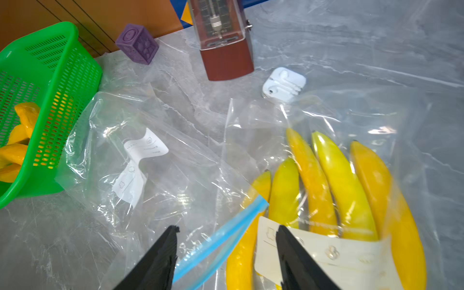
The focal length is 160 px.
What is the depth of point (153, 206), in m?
0.28
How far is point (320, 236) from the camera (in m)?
0.14
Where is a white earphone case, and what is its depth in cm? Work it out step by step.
Location: (283, 83)
Edges: (267, 78), (299, 92)
Size in the image = sqrt((299 - 267)^2 + (92 - 78)^2) = 35 px
Real size ≈ 5.7 cm
Depth = focal length * real size / size in the image = 160 * 5.7 / 35 = 26.1 cm
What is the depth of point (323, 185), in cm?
19.5
